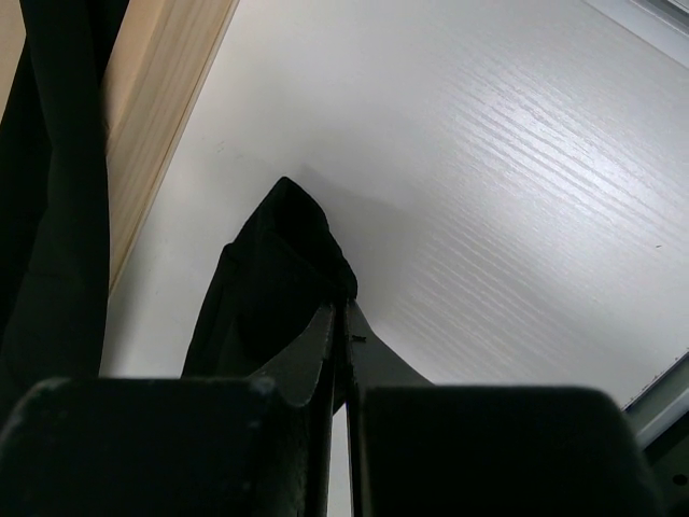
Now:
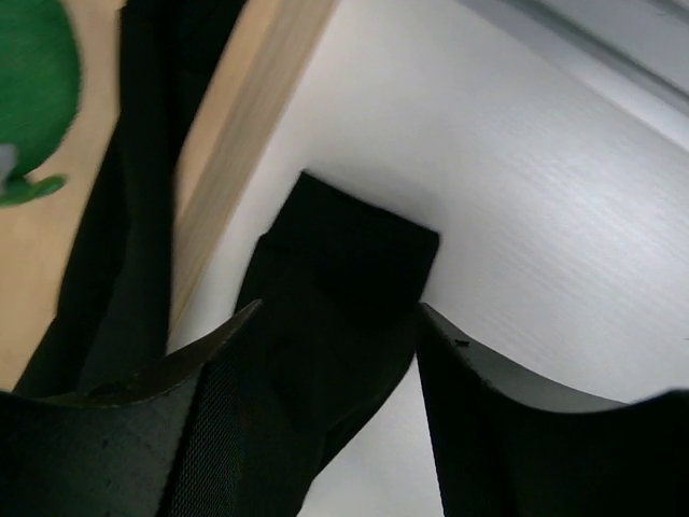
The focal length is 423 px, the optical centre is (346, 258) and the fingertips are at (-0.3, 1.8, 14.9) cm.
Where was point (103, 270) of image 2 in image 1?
[27, 217]
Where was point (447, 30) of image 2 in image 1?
out of view
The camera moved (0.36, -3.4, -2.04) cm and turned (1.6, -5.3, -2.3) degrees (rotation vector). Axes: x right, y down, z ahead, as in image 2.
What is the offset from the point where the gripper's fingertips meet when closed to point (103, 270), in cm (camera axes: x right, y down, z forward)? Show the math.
Same point in image 1: (27, 217)
Lens distortion: small
With the camera's turn undone = (27, 217) rotated by (-1.6, 5.3, 2.3) degrees = (87, 220)
Disparity in y = 220 - 270 = -50 px
Pixels from centre = 220 - 258 = -38 px
Depth = (focal length · move down - pixels from centre · move ahead) / disparity = (423 · (-3.4) - (-38) · (-2.04)) / (-50) = (-1438.2 - 77.52) / (-50) = -1515.72 / (-50) = 30.3 cm
Right of the camera = (x - centre x) · depth / focal length = (103 - 346) · 30.3 / 423 = -17.4 cm
Down from the camera = (y - centre y) · depth / focal length = (270 - 258) · 30.3 / 423 = 0.9 cm
Offset = (right, down, depth) - fingertips = (-17.4, 0.9, 30.3) - (-0.3, 1.8, 14.9) = (-17.1, -0.9, 15.4) cm
Between the fingers? no
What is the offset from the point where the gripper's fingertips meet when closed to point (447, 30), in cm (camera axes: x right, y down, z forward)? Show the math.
Same point in image 1: out of view, so can't triangulate
Estimated depth ≈ 22.2 cm
Right of the camera ≈ 5.4 cm
Down from the camera ≈ -12.1 cm
Offset = (right, down, depth) - fingertips = (5.4, -12.1, 22.2) - (-0.3, 1.8, 14.9) = (5.7, -13.9, 7.3) cm
Between the fingers? no
